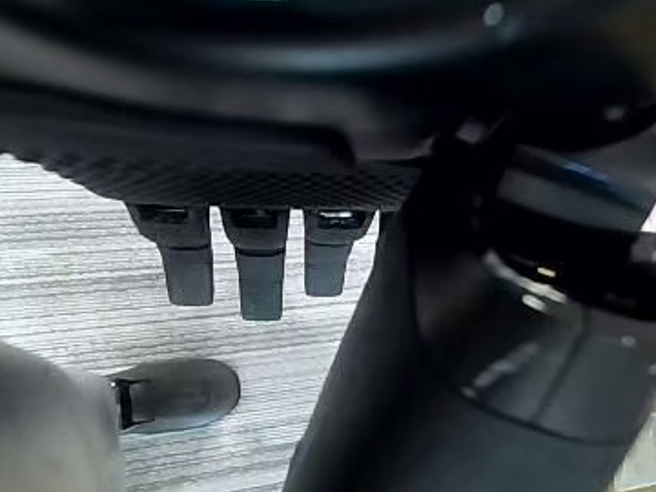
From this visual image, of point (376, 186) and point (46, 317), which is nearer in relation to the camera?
point (376, 186)

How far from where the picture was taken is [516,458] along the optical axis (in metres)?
0.061

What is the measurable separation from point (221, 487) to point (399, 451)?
520mm

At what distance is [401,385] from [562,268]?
0.074 feet

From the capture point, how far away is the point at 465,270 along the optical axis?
6.0 centimetres

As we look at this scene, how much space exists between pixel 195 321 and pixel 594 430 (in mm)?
513

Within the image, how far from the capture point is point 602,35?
0.174 ft

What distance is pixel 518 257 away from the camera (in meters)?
0.061

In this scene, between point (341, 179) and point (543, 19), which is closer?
point (543, 19)

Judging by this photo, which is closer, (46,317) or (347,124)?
(347,124)

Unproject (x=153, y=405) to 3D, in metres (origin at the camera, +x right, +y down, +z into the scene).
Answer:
(-0.155, 0.142, 0.478)

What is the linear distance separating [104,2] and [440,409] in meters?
0.052

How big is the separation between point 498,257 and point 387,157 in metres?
0.019

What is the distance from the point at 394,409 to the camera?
0.216ft

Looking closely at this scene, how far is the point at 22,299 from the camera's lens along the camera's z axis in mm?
518

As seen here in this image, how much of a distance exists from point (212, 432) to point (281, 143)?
1.706ft

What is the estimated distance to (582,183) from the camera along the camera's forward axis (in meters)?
0.063

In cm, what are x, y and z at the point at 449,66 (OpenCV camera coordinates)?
(1.2, -1.7, 5.6)

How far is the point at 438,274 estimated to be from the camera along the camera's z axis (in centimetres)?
6.2

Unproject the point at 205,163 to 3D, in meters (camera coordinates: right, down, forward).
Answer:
(-0.015, -0.010, 0.071)

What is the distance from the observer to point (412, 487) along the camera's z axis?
0.067 meters

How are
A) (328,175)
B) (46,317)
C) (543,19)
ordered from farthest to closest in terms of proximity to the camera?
(46,317)
(328,175)
(543,19)

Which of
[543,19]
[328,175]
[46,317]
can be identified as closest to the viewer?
[543,19]
